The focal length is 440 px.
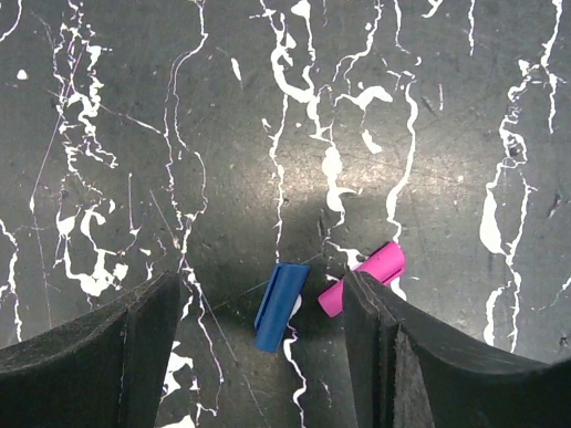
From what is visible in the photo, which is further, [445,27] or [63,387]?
[445,27]

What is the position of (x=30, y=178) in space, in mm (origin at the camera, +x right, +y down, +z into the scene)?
(-121, -17, 205)

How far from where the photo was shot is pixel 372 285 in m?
0.125

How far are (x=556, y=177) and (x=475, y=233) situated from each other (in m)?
0.042

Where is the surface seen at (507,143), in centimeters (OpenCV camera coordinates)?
(9.7, -3.1, 19.1)

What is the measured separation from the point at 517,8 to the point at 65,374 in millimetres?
216

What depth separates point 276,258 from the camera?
19.7cm

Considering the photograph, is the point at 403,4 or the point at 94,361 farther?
the point at 403,4

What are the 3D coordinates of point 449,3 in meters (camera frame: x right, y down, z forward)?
(0.072, -0.092, 0.192)

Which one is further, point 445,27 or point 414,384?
point 445,27

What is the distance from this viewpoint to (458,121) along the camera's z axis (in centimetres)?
19.2

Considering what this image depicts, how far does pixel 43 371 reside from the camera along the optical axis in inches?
2.45

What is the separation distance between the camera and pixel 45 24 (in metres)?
0.204

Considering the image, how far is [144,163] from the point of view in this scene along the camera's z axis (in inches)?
7.93

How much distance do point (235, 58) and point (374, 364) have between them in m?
0.149

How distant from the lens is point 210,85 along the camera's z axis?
199mm

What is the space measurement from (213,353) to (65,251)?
0.278ft

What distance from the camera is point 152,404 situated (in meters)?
0.113

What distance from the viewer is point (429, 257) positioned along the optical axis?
193mm

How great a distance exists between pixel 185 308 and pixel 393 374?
13.0 cm

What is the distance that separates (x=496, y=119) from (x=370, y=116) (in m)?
0.055
